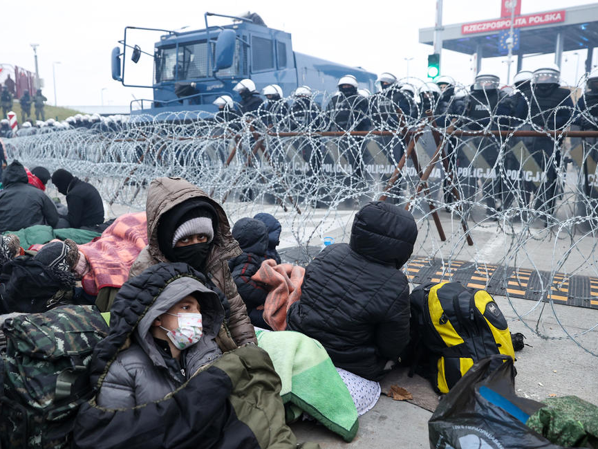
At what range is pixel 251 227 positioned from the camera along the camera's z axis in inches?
146

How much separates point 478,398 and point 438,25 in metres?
13.2

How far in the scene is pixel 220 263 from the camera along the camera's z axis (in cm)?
279

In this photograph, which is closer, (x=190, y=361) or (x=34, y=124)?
(x=190, y=361)

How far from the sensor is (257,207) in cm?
984

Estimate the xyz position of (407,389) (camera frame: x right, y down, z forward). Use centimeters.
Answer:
(68, 104, 300)

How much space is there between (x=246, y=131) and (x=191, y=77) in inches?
241

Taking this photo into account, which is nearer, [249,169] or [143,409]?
[143,409]

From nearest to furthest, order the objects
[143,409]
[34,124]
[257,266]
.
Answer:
1. [143,409]
2. [257,266]
3. [34,124]

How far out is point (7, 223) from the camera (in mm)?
4954

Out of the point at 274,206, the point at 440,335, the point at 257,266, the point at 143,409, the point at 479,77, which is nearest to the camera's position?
the point at 143,409

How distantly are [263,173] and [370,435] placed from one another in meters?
7.24

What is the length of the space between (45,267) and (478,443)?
2.87m

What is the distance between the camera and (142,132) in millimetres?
9291

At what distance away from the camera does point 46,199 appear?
5415 millimetres

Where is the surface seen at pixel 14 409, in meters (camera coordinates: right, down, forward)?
(-1.18, 0.77, 1.94)

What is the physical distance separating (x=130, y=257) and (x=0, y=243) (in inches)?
37.8

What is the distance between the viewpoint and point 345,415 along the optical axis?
253 cm

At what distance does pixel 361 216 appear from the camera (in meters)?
2.75

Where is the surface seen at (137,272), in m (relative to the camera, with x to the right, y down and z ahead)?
(-0.92, 0.28, 2.67)

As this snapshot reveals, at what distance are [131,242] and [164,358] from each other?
2.09 meters

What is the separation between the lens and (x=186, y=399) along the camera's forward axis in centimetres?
192

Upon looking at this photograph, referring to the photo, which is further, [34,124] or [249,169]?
[34,124]
